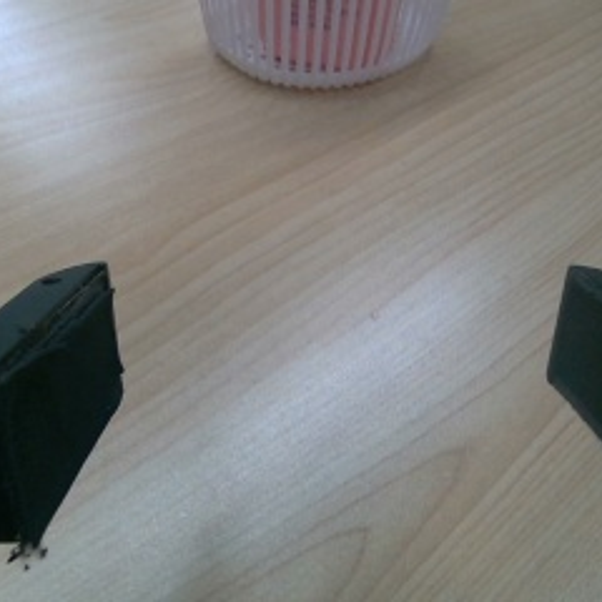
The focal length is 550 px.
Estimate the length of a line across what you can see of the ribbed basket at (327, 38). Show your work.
Physical span ~ 10.9 cm
Opposite edges: (211, 43), (430, 43)
Apparent span = 430 - 211 = 219 px
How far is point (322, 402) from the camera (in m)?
0.17
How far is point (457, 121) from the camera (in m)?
0.26
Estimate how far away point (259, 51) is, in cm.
25.2
